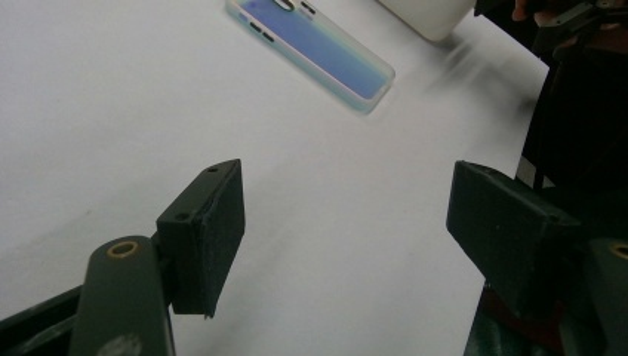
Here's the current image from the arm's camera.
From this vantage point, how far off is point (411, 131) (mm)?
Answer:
Close to 271 mm.
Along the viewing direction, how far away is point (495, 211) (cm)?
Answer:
Estimated at 8.4 cm.
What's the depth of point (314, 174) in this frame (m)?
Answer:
That's 0.207 m.
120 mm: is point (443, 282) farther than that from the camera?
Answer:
Yes.
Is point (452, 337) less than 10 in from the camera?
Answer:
Yes.
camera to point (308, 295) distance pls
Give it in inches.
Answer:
It's about 6.5 in away.
